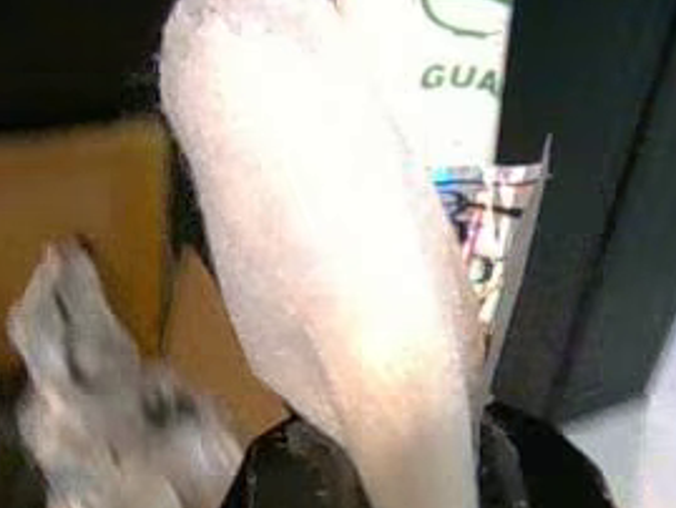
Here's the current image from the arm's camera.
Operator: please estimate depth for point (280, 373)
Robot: 3.1 inches.
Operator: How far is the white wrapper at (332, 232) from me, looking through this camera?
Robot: 2.8 inches.
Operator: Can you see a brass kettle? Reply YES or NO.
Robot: NO.
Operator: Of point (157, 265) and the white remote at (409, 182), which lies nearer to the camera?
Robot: This image doesn't seem to have a white remote in it.
